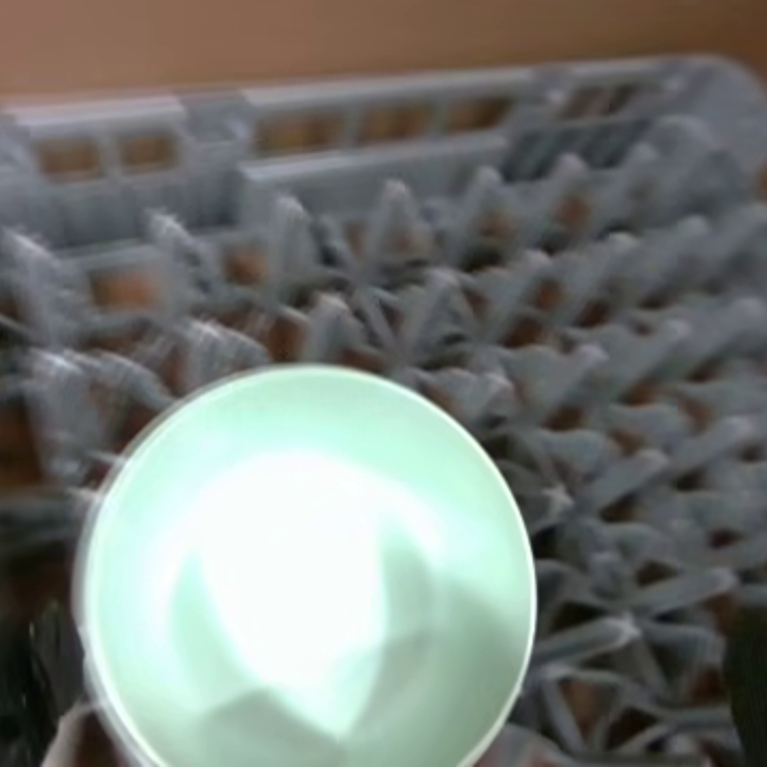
If I wanted my jaws lined up with the pale green bowl located at (303,565), how far would I slide sideways?
Left by 0.033 meters
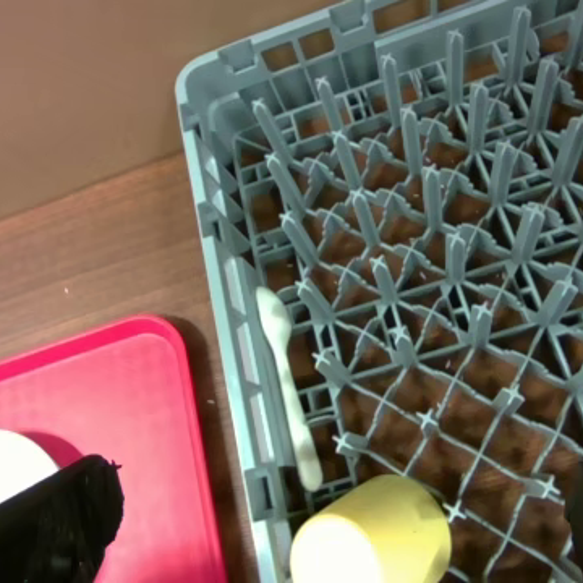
If I wanted my jaws lined up with the yellow cup located at (370,531), how far would I slide sideways?
Right by 0.016 meters
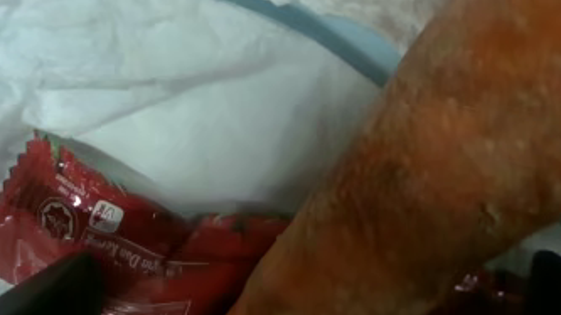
If I wanted my jaws lined up with the orange carrot located at (502,152), how far would I slide sideways?
Right by 0.026 meters
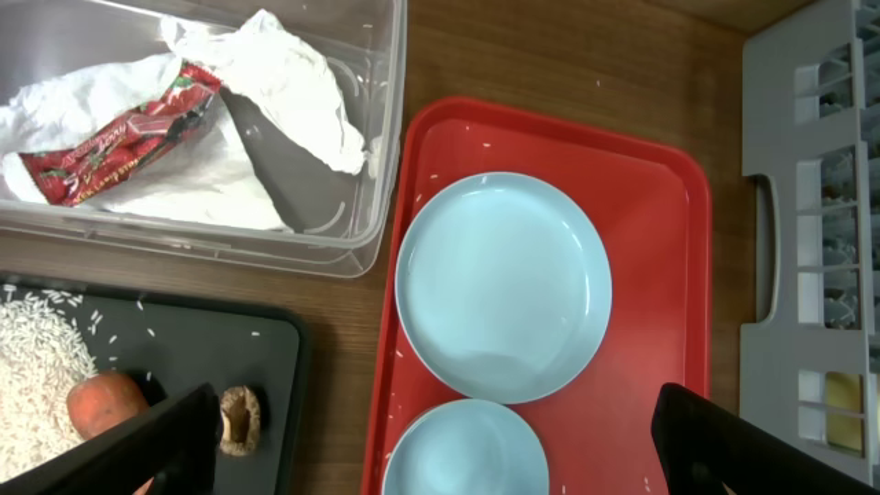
If I wanted my jaws lined up with the red wrapper located at (118,138), how far would I slide sideways?
Left by 0.205 meters
